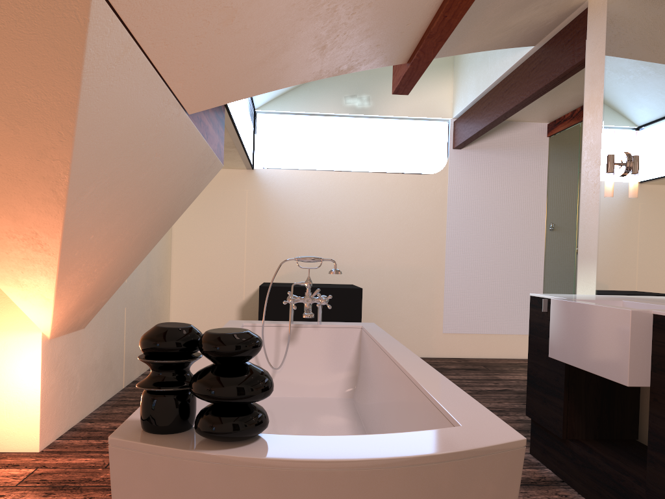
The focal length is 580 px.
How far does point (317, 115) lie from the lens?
5978mm

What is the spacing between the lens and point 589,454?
2.45 meters

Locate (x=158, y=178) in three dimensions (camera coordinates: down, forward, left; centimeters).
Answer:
(-41, 253, 77)

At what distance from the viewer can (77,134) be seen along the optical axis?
160 cm

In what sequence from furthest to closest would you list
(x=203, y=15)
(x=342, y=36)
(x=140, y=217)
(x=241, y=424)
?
1. (x=140, y=217)
2. (x=342, y=36)
3. (x=203, y=15)
4. (x=241, y=424)

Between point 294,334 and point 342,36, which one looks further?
point 294,334

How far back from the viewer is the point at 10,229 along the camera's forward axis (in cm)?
201

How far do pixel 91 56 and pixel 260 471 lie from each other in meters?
1.06

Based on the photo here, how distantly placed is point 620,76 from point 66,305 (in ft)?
9.72

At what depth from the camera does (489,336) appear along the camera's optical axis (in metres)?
6.11

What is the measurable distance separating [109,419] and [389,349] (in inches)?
82.8

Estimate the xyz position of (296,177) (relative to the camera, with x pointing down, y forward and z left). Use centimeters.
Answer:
(-98, 593, 37)

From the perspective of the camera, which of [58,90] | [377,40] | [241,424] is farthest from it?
[377,40]

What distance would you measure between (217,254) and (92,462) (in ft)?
10.8

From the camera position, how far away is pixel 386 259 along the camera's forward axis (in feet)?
19.7

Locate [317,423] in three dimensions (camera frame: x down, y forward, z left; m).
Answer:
(0.65, 2.49, 0.07)

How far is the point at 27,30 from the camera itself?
51.2 inches

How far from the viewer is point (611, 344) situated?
83.0 inches

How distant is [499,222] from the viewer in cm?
607

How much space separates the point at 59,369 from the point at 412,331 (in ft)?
12.3

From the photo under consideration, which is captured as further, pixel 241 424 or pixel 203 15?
pixel 203 15

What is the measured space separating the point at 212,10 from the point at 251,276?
4419mm

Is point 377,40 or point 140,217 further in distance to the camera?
point 140,217
